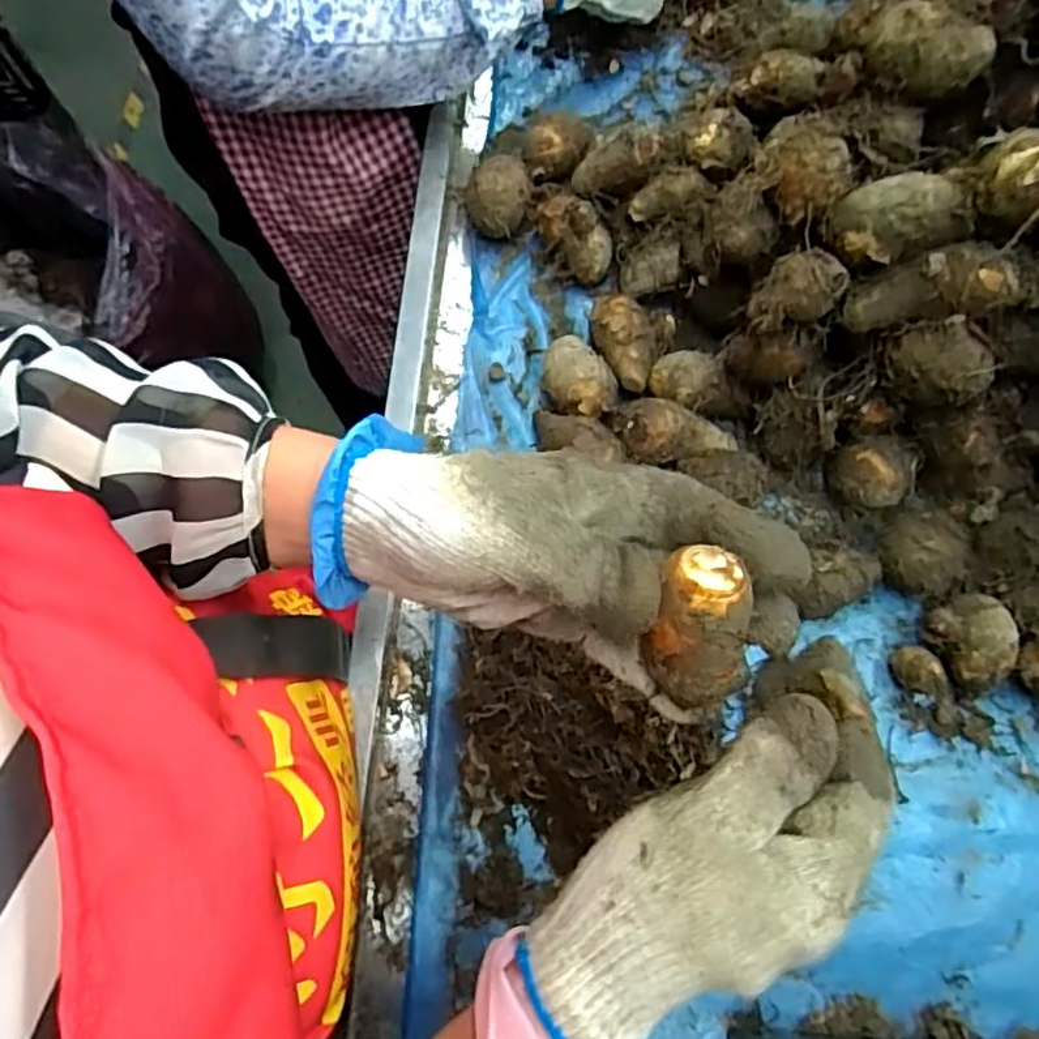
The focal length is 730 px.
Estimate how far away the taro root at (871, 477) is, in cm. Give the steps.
Edge pixels: (827, 472), (915, 472)
Actual span ≈ 5.4 cm
Apparent span = 915 - 827 = 88 px
Depth = focal length * actual span / apparent span = 730 * 5.4 / 88 = 44.8 cm
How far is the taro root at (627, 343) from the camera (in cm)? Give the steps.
Edge pixels: (594, 300), (647, 382)
Actual span ≈ 6.4 cm
Apparent span = sqrt((647 - 594)^2 + (382 - 300)^2) = 98 px
Depth = focal length * actual span / apparent span = 730 * 6.4 / 98 = 47.7 cm
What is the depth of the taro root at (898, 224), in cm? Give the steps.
Edge pixels: (825, 240), (965, 194)
Actual span ≈ 7.5 cm
Apparent span = sqrt((965 - 825)^2 + (240 - 194)^2) = 147 px
Depth = focal length * actual span / apparent span = 730 * 7.5 / 147 = 37.2 cm
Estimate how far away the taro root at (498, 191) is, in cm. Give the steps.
Edge pixels: (498, 152), (498, 240)
Actual span ≈ 6.2 cm
Apparent span = 240 - 152 = 88 px
Depth = focal length * actual span / apparent span = 730 * 6.2 / 88 = 51.4 cm
